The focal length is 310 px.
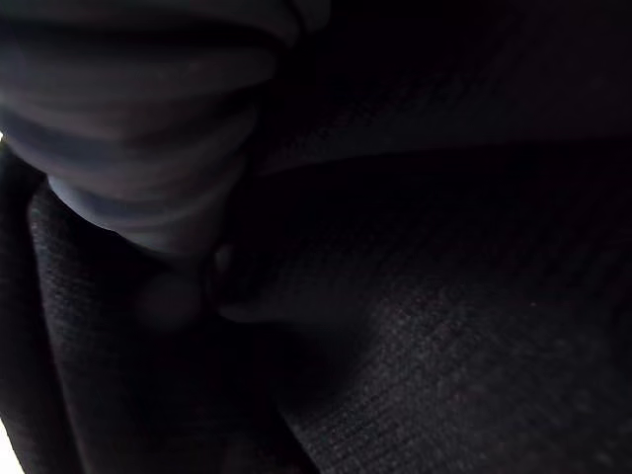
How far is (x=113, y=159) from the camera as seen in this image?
0.056m

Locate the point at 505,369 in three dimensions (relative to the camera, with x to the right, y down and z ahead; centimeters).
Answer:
(4.3, 2.6, 6.8)

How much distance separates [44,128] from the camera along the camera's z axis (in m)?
0.051

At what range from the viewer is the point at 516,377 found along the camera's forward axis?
6.7 centimetres

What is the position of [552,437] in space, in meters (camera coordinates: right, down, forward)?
(0.050, 0.037, 0.062)

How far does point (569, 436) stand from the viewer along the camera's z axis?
6.0 cm

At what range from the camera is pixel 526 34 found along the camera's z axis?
0.049 meters

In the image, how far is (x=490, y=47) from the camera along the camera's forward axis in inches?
2.03

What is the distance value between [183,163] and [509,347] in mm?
78

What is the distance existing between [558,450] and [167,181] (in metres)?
0.095

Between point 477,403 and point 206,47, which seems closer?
point 206,47

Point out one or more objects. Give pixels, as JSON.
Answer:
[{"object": "dark cloth", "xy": [444, 297]}]

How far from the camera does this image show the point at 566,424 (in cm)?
6.1

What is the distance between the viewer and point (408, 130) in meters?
0.061

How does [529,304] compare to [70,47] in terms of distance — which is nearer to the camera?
[70,47]

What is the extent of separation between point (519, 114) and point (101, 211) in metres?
0.080
